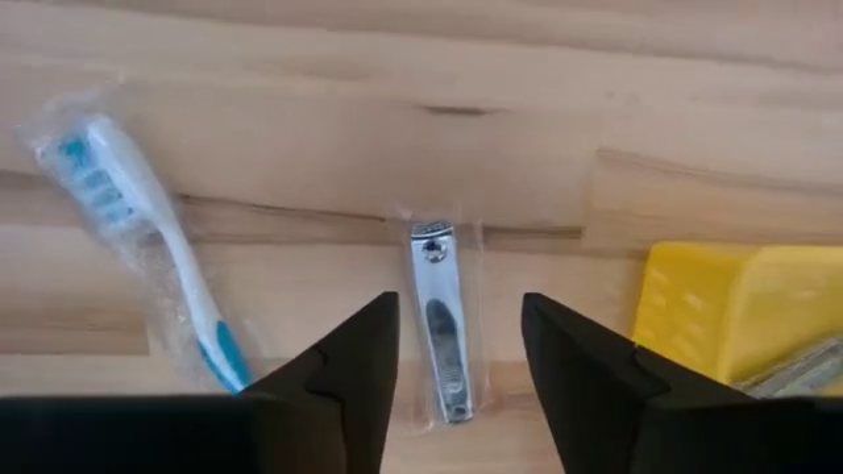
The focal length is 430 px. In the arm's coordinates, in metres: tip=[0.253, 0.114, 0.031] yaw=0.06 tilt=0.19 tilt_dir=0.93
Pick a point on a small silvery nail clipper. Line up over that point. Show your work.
Small silvery nail clipper: pixel (437, 320)
Going straight down, the gripper lands at: (444, 280)
Error right in the image ≈ -0.001 m
Error up in the image ≈ -0.015 m
Image right, in the arm's axes = (cos(yaw), sin(yaw)) = (cos(0.06), sin(0.06)) = (0.998, 0.060)
Image up, in the arm's axes = (-sin(yaw), cos(yaw)) = (-0.060, 0.998)
Move = error right × image right + error up × image up = -0.001 × (0.998, 0.060) + (-0.015) × (-0.060, 0.998) = (0.000, -0.015) m
Target = tip + move = (0.253, 0.114) + (0.000, -0.015) = (0.253, 0.099) m
Length of the move = √(0.000² + (-0.015)²) = 0.015 m
Lined up before moving (within 0.02 m)? 0.015 < 0.02, so yes
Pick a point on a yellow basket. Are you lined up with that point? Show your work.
Yellow basket: pixel (731, 316)
Going straight down, the gripper lands at: (444, 280)
Error right in the image ≈ 0.061 m
Error up in the image ≈ 0.003 m
Image right, in the arm's axes = (cos(yaw), sin(yaw)) = (cos(0.06), sin(0.06)) = (0.998, 0.060)
Image up, in the arm's axes = (-sin(yaw), cos(yaw)) = (-0.060, 0.998)
Move = error right × image right + error up × image up = 0.061 × (0.998, 0.060) + 0.003 × (-0.060, 0.998) = (0.061, 0.007) m
Target = tip + move = (0.253, 0.114) + (0.061, 0.007) = (0.314, 0.121) m
Length of the move = √(0.061² + 0.007²) = 0.061 m
Lined up (within 0.02 m)? 0.061 ≥ 0.02, so no
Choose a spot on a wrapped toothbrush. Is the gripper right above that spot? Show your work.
Wrapped toothbrush: pixel (156, 250)
Going straight down, the gripper lands at: (444, 280)
Error right in the image ≈ -0.094 m
Error up in the image ≈ 0.011 m
Image right, in the arm's axes = (cos(yaw), sin(yaw)) = (cos(0.06), sin(0.06)) = (0.998, 0.060)
Image up, in the arm's axes = (-sin(yaw), cos(yaw)) = (-0.060, 0.998)
Move = error right × image right + error up × image up = -0.094 × (0.998, 0.060) + 0.011 × (-0.060, 0.998) = (-0.094, 0.005) m
Target = tip + move = (0.253, 0.114) + (-0.094, 0.005) = (0.159, 0.119) m
Length of the move = √((-0.094)² + 0.005²) = 0.094 m
Lined up (within 0.02 m)? 0.094 ≥ 0.02, so no
